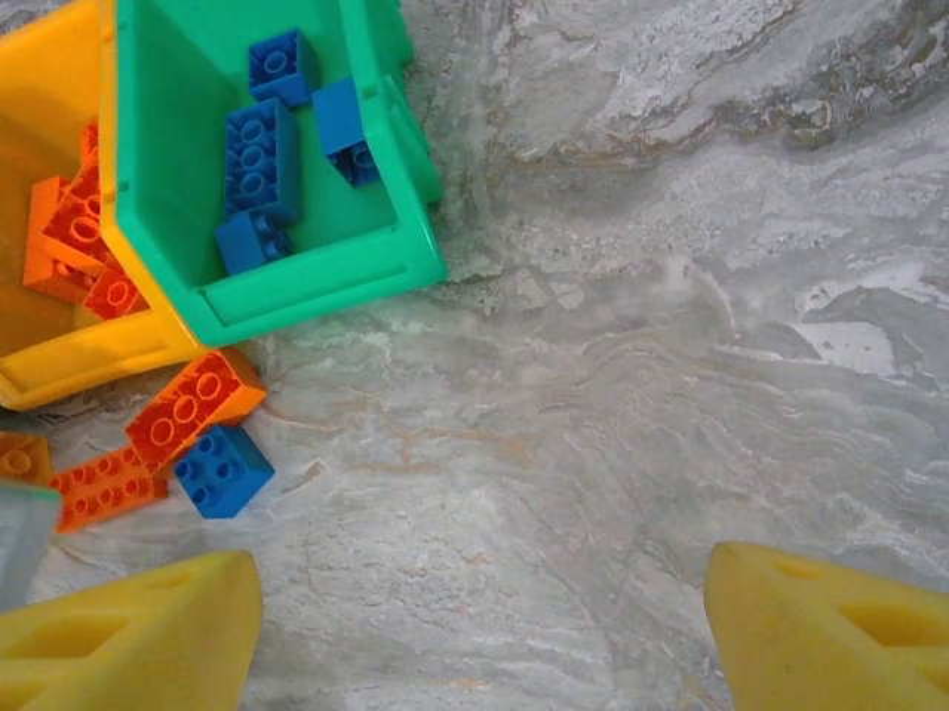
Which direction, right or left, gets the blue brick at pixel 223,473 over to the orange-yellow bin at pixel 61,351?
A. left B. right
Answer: A
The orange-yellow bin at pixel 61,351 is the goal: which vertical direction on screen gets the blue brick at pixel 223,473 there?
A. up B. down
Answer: A
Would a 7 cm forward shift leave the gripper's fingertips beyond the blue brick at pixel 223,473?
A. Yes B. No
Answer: B
